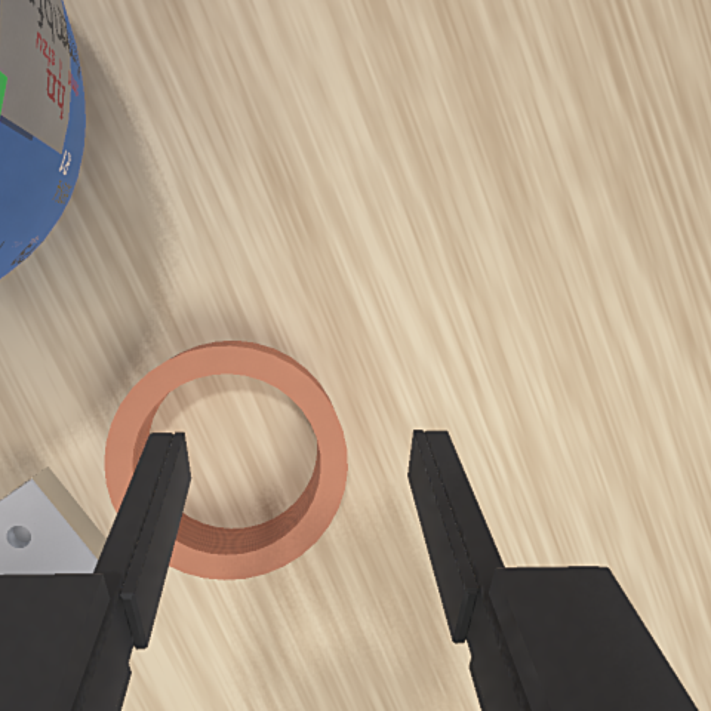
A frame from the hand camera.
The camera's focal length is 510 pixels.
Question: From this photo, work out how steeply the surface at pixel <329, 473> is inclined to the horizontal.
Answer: 1 degree.

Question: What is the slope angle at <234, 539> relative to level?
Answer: 90 degrees.

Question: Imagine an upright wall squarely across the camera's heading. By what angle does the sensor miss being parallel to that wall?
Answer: 79 degrees.

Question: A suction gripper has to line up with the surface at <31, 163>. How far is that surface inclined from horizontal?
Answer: 84 degrees.

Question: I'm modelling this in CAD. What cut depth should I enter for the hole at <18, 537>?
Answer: 6 millimetres.

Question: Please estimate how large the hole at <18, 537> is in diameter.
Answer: 10 millimetres.

